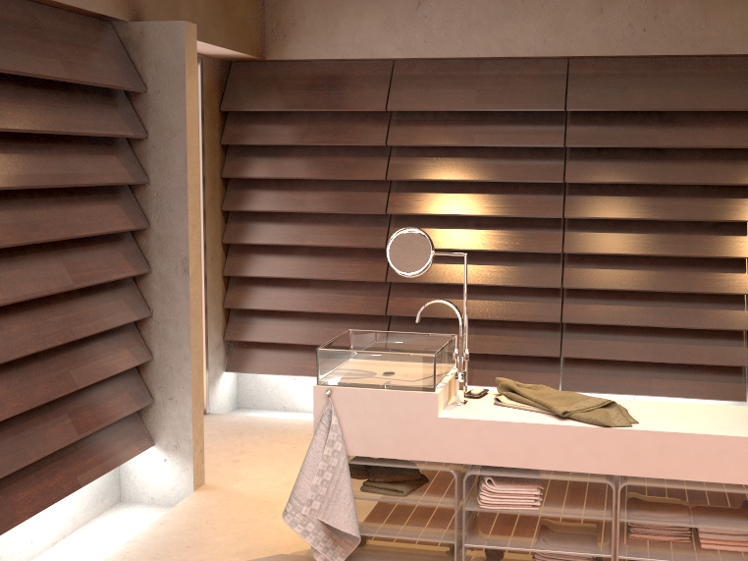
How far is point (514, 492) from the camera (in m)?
2.863
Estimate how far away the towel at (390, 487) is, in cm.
301.7
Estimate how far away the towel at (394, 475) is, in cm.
306.4
